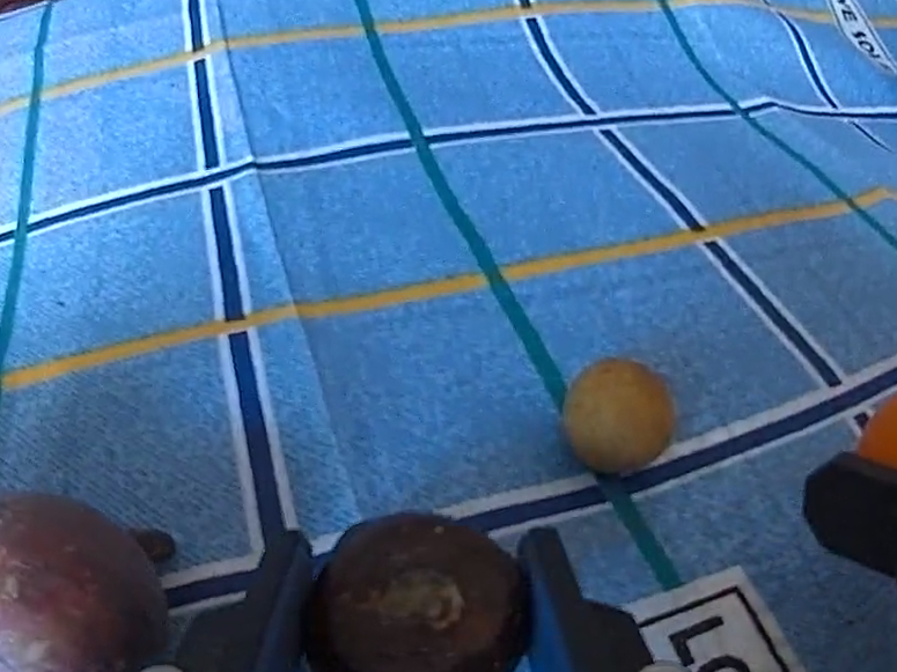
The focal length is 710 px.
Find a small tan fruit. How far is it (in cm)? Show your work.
Location: (616, 416)
Opposite edges: (593, 363), (644, 467)
Size in pixels = √((644 - 593)² + (467 - 363)²) = 116 px
Physical size ≈ 2.7 cm
Depth = focal length · physical size / size in pixels = 710 · 2.7 / 116 = 16.5 cm
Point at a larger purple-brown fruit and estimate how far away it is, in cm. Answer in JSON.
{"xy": [43, 607], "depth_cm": 9.7}
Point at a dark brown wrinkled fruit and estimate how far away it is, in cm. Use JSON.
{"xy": [423, 636], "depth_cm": 10.0}
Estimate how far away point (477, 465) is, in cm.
16.4
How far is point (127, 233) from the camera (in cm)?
23.0
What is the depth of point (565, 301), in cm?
20.4
